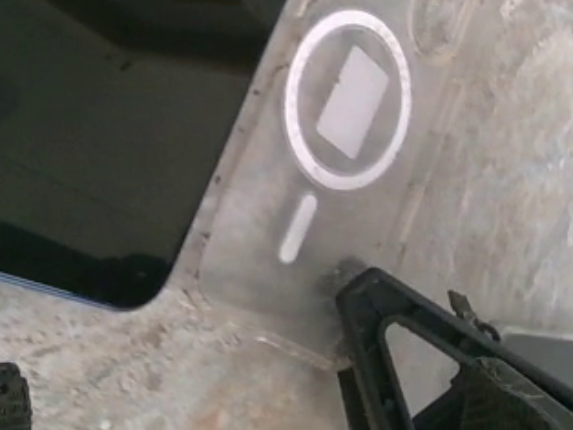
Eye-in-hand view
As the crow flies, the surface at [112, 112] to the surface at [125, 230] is 1.1 in.
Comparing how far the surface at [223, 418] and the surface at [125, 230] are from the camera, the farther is the surface at [223, 418].
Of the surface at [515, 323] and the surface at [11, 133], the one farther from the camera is the surface at [515, 323].
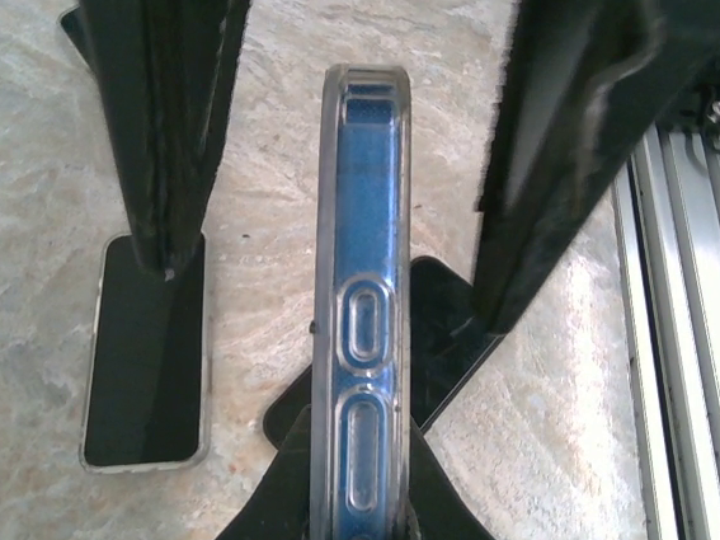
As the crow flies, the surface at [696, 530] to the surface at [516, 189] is 11.5 in.
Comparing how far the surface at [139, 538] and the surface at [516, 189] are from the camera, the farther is the surface at [139, 538].
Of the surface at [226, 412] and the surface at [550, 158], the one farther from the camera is the surface at [226, 412].
